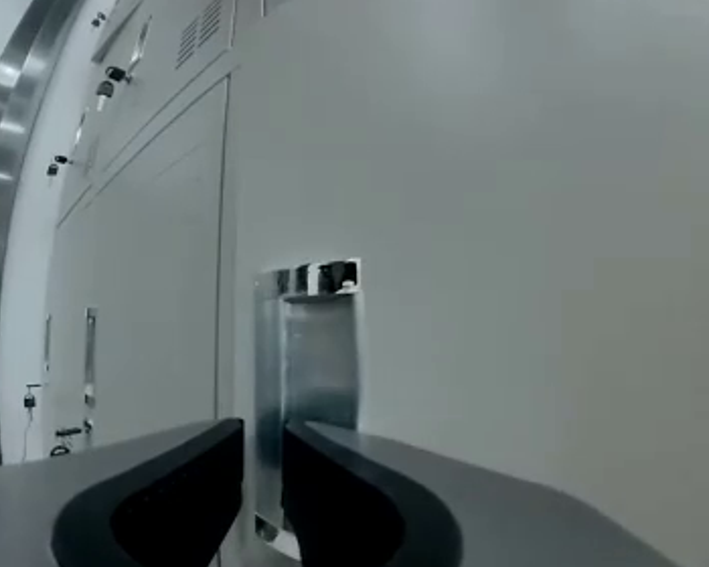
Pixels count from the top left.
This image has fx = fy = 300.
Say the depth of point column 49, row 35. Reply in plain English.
In this image, the depth of point column 49, row 35 is roughly 37.4 cm.
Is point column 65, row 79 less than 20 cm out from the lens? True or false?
False
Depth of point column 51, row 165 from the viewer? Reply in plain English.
In camera coordinates, point column 51, row 165 has a depth of 40.4 cm.
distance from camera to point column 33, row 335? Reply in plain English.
Point column 33, row 335 appears at a camera distance of 36.7 cm.
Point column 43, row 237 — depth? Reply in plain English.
The distance between the lens and point column 43, row 237 is 39.5 cm.
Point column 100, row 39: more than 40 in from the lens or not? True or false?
False
